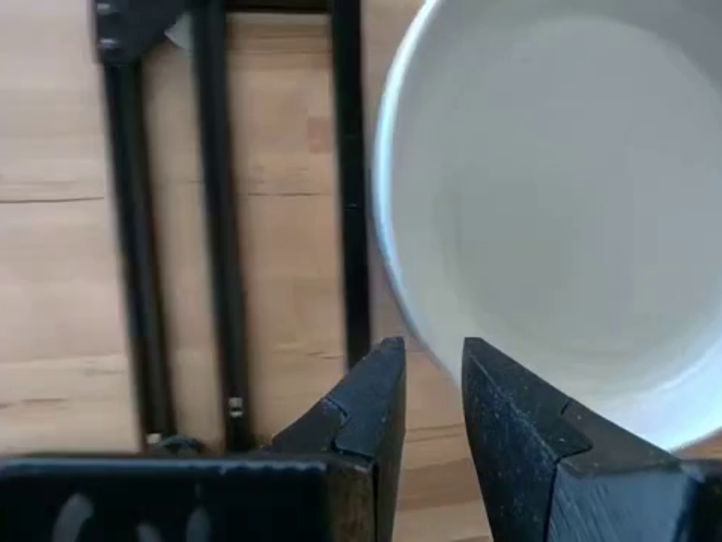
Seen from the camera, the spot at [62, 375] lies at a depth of 34.7 cm.
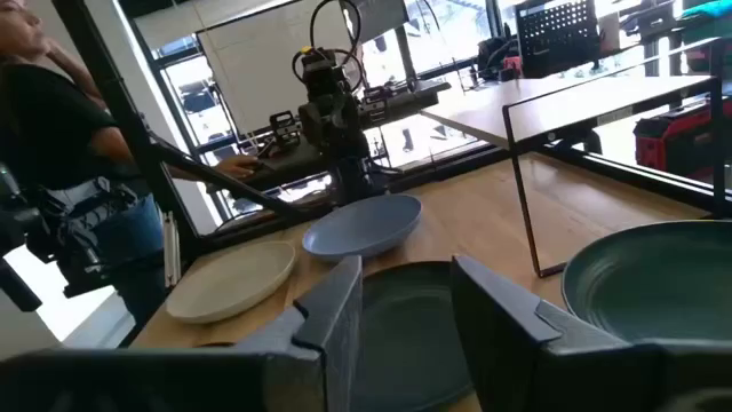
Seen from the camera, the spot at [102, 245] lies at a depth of 77.3 cm.
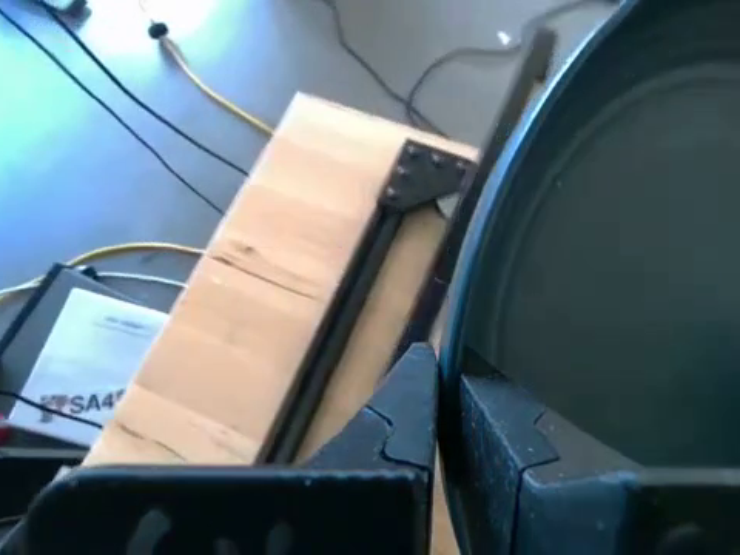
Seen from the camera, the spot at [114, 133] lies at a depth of 158.0 cm.
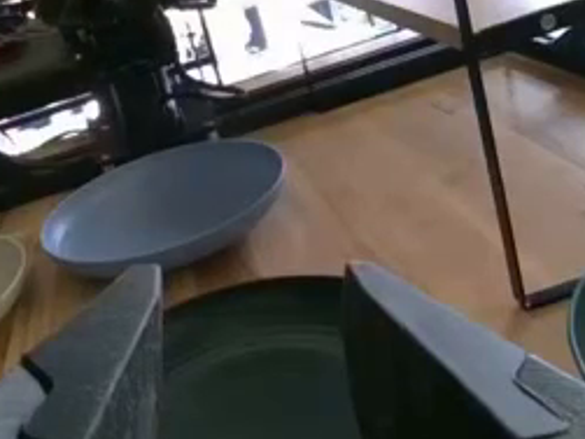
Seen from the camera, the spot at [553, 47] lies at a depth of 72.3 cm.
